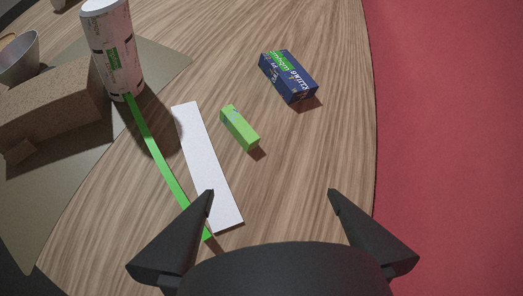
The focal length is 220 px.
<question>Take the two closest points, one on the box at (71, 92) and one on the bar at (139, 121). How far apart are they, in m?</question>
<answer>0.038</answer>
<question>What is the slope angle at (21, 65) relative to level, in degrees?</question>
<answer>73</answer>
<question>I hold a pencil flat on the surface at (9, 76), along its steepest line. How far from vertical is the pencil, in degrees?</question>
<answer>18</answer>
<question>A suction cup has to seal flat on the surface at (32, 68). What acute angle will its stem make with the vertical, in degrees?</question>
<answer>65</answer>
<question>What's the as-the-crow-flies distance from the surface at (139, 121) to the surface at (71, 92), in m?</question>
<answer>0.090</answer>
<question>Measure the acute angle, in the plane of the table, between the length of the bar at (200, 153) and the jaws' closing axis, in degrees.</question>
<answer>65</answer>
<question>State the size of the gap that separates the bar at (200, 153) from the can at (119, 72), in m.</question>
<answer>0.051</answer>
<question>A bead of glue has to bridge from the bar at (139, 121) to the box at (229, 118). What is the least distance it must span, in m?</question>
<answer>0.083</answer>
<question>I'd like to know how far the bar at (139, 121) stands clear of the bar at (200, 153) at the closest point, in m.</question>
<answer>0.003</answer>
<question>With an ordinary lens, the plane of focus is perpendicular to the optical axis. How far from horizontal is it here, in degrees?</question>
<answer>31</answer>
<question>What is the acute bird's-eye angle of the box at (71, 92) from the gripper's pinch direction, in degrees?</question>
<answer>24</answer>
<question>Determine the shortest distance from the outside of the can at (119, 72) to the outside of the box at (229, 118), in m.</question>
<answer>0.112</answer>
